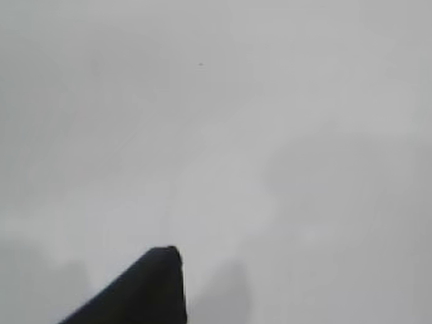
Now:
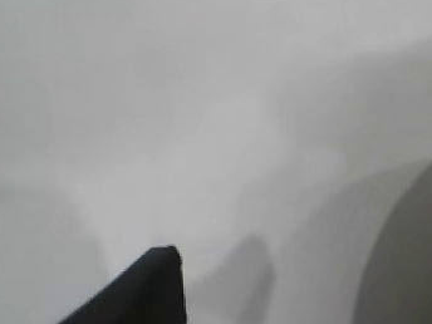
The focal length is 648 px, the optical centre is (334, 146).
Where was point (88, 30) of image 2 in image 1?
[124, 125]
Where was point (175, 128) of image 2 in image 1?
[195, 222]
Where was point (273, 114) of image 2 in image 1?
[289, 214]
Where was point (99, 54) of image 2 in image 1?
[132, 148]
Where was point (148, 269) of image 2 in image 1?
on the gripper
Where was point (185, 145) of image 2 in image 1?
[203, 239]
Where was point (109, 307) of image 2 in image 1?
on the gripper
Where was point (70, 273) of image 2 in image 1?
out of view
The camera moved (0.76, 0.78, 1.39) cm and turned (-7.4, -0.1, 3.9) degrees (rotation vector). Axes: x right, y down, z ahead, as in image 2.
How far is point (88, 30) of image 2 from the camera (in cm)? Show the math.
In image 1: (124, 125)
Lens distortion: small
Without the rotation = (124, 125) rotated by (7.4, 0.1, -3.9) degrees = (119, 55)
Shift in x = 119 - 88 = 31 px
Pixels from centre = 119 - 334 = -215 px
Depth = (focal length · move right - pixels from centre · move ahead) / shift = (648 · 0.76 - (-215) · 1.39) / 31 = (492.48 - (-298.85)) / 31 = 791.33 / 31 = 25.5 cm
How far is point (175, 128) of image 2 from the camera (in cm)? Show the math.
In image 1: (195, 222)
Lens distortion: small
Without the rotation = (195, 222) rotated by (7.4, 0.1, -3.9) degrees = (200, 147)
Shift in x = 200 - 175 = 25 px
Pixels from centre = 200 - 334 = -134 px
Depth = (focal length · move right - pixels from centre · move ahead) / shift = (648 · 0.76 - (-134) · 1.39) / 25 = (492.48 - (-186.26)) / 25 = 678.74 / 25 = 27.1 cm
